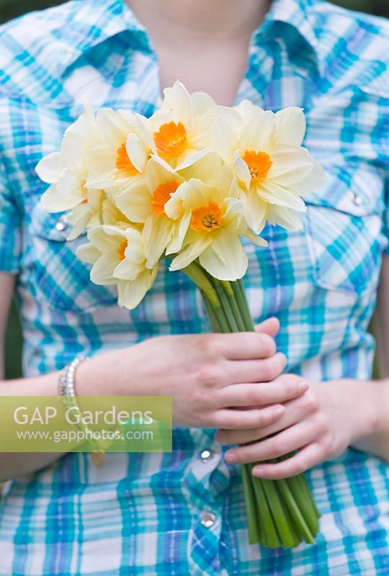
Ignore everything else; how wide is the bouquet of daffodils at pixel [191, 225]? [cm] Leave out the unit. 17.4
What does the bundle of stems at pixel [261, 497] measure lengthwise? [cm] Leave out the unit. 23.0
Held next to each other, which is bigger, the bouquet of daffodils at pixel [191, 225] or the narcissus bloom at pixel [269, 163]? bouquet of daffodils
